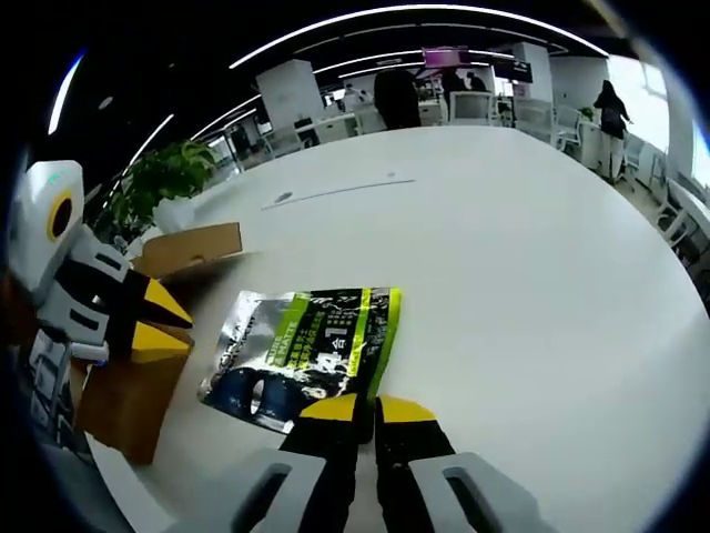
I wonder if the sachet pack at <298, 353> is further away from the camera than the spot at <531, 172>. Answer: no
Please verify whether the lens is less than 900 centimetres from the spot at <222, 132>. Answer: yes
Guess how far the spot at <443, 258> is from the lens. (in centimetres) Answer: 20.1 centimetres
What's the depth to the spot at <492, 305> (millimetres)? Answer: 153 millimetres
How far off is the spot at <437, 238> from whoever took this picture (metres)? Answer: 0.223 metres
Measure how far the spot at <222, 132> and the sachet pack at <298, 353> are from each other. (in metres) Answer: 6.514 metres
